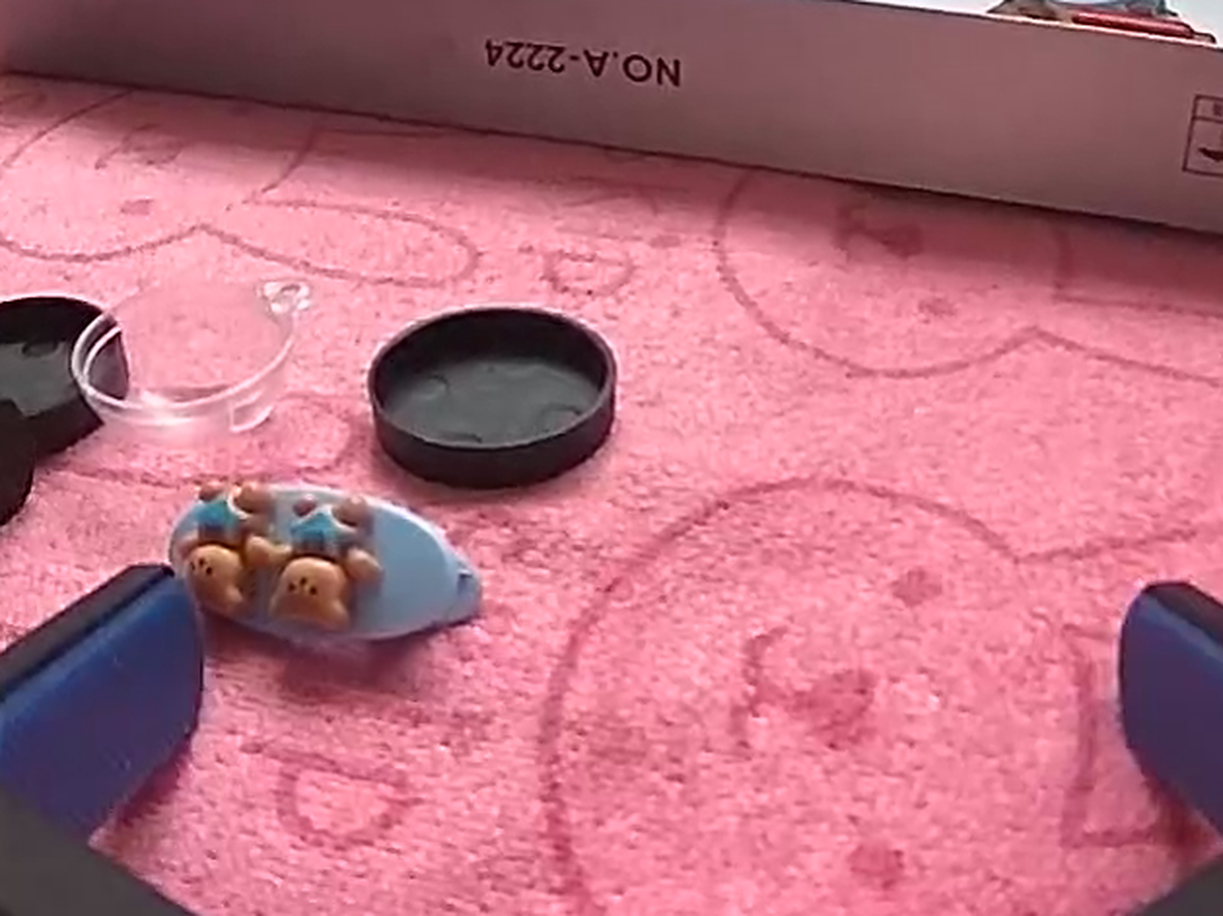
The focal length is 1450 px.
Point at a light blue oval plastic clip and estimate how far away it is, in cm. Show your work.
Location: (306, 564)
Opposite edges: (324, 487), (324, 642)
Apparent size = 642 - 487 = 155 px
True size ≈ 1.8 cm
Depth = focal length × true size / apparent size = 1450 × 1.8 / 155 = 16.8 cm
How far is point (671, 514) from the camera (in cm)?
18.4
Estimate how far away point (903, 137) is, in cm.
25.3
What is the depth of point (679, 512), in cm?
18.4
